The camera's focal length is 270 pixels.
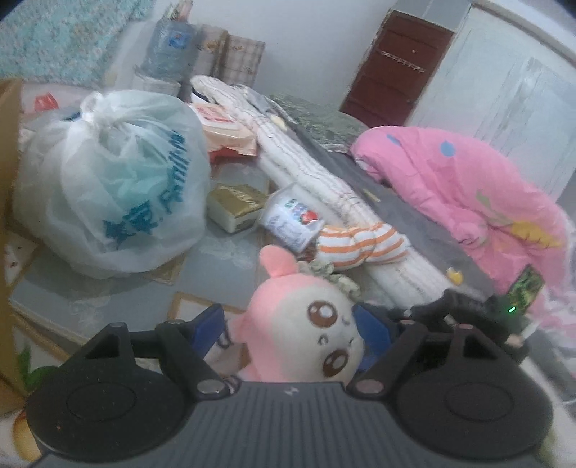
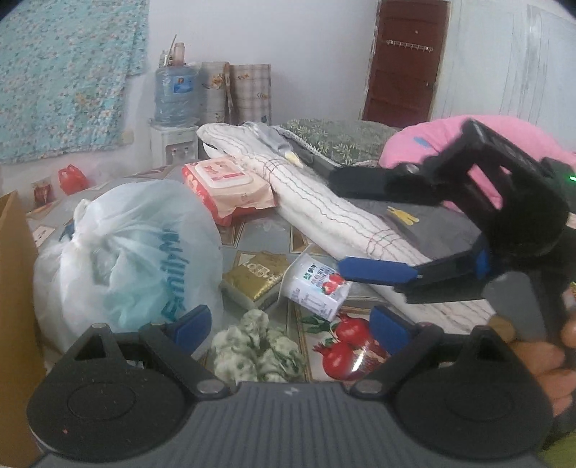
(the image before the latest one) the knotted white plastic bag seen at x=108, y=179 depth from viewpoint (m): 0.15
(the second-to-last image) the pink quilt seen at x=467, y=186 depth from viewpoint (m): 0.60
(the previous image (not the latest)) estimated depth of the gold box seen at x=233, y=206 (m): 0.28
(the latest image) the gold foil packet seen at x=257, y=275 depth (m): 0.28
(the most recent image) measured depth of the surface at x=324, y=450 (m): 0.04
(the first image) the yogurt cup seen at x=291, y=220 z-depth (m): 0.28
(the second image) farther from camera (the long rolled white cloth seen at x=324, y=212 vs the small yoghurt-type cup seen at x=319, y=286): long rolled white cloth
